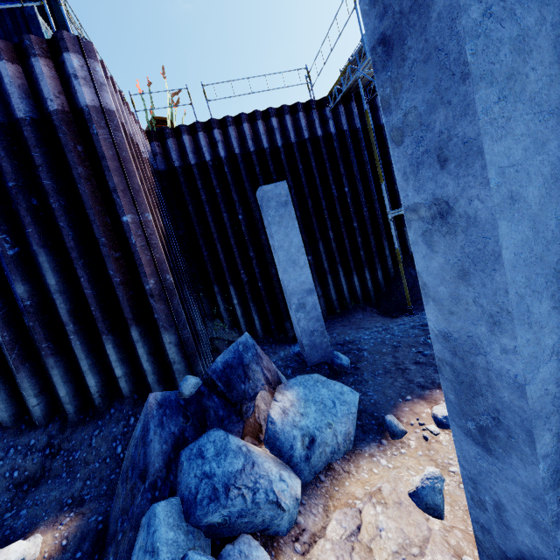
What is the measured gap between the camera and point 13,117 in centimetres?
479

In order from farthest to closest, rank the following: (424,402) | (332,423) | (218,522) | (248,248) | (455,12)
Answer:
(248,248), (424,402), (332,423), (218,522), (455,12)

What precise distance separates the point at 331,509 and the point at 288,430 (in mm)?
909

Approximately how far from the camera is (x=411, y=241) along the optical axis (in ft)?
6.04

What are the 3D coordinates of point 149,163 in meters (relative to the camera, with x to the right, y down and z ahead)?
(-3.61, -3.23, 7.73)

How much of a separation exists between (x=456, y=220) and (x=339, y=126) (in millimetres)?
10141

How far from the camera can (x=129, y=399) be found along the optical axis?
17.6ft

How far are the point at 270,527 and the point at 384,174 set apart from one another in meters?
10.9

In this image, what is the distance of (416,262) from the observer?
6.08 ft

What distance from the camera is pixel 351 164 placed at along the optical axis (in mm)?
10195

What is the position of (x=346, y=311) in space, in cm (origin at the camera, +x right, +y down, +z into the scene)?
(249, 119, 1040)

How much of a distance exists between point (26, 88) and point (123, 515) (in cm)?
677

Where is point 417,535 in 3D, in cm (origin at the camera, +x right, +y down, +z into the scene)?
(124, 229, 251)

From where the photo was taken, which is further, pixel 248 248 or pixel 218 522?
pixel 248 248

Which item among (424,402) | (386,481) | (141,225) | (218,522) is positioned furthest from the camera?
(141,225)

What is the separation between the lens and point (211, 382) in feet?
13.6

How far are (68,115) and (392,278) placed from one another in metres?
10.4

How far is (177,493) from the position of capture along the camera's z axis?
3.07 m

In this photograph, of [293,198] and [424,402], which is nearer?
[424,402]

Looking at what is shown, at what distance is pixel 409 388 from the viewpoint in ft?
16.8

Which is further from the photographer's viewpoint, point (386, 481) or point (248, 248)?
point (248, 248)

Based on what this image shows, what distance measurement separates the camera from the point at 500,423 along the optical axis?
5.19 feet

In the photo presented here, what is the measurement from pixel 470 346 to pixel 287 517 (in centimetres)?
250
